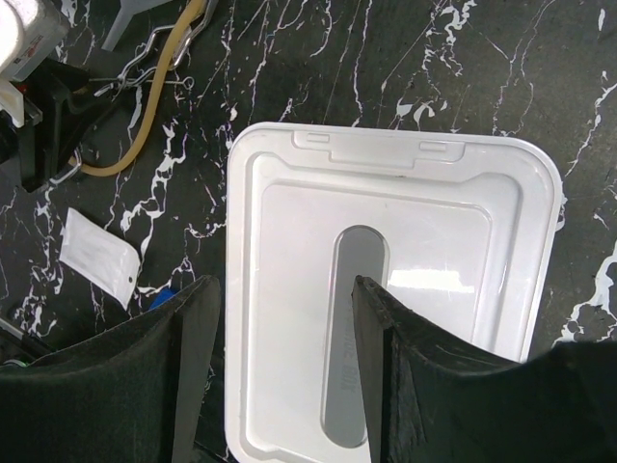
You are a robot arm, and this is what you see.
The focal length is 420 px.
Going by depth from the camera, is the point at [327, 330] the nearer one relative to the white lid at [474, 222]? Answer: No.
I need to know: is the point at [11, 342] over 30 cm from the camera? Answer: Yes.
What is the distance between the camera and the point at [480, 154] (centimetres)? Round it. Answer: About 24 cm.
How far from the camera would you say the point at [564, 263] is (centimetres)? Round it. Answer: About 25 cm.
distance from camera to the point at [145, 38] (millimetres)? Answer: About 327 mm.
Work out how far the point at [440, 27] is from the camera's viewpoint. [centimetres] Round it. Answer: About 25 cm.
